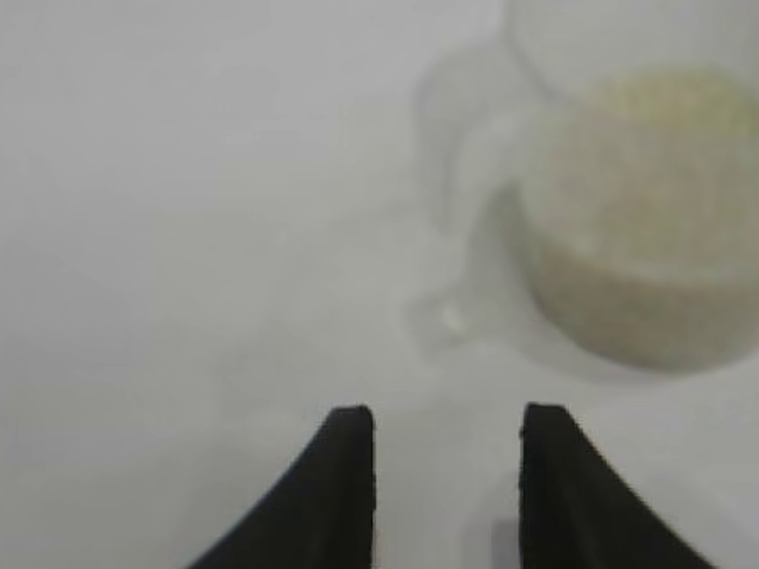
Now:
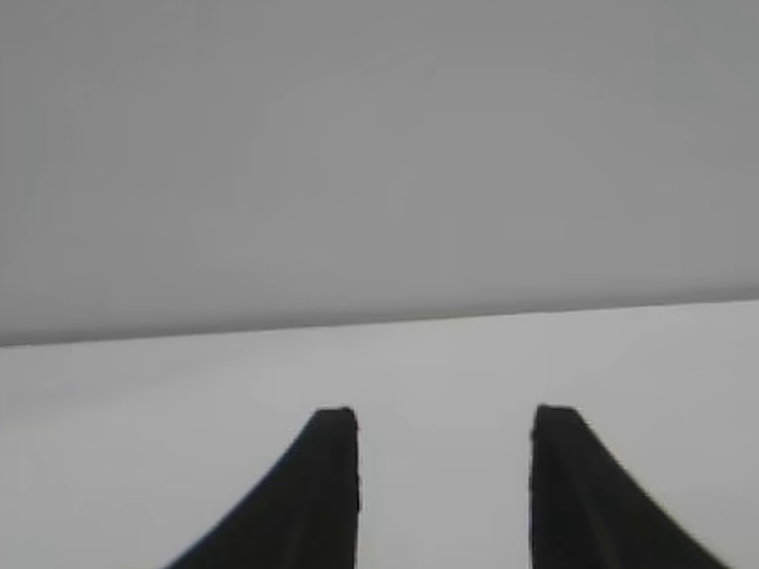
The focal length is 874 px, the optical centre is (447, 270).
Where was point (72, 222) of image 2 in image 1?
out of view
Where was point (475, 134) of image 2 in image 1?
out of view
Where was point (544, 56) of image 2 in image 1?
out of view
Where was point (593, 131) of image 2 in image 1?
out of view
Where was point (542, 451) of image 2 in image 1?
on the gripper
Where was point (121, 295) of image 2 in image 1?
out of view
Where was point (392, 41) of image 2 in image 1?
out of view
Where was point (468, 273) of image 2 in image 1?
out of view
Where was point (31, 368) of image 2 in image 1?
out of view
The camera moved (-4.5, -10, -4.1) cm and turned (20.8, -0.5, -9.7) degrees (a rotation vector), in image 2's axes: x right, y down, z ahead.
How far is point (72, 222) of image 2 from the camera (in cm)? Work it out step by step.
In image 1: out of view, so can't triangulate
Estimated depth ≈ 42.1 cm
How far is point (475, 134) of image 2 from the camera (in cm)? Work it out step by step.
In image 1: out of view, so can't triangulate
Estimated depth ≈ 42.8 cm
